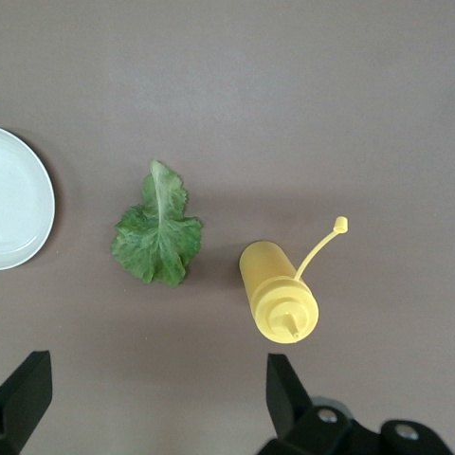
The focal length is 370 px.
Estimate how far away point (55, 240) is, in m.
0.523
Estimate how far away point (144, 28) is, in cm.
45.0
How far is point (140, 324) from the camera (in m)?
0.547
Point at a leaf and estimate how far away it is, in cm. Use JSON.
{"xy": [156, 242], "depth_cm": 50.0}
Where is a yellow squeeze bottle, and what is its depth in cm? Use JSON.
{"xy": [282, 302], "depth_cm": 34.5}
